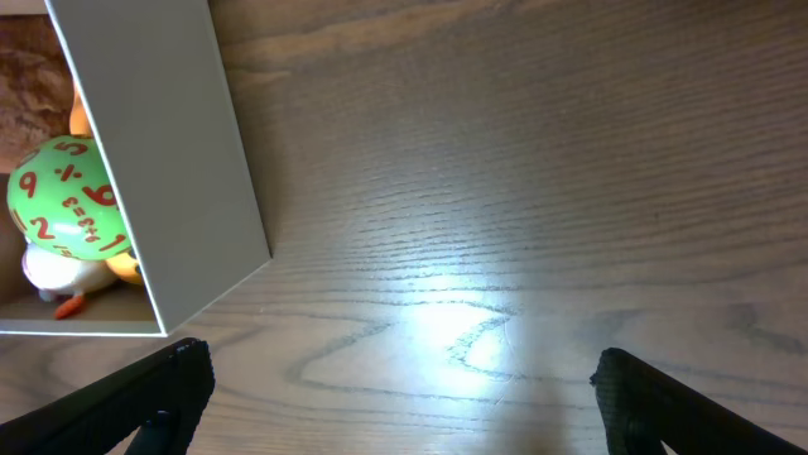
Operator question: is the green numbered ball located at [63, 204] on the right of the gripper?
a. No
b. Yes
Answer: a.
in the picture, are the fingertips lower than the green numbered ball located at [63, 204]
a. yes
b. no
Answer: a.
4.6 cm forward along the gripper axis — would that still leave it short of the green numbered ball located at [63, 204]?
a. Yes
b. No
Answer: a.
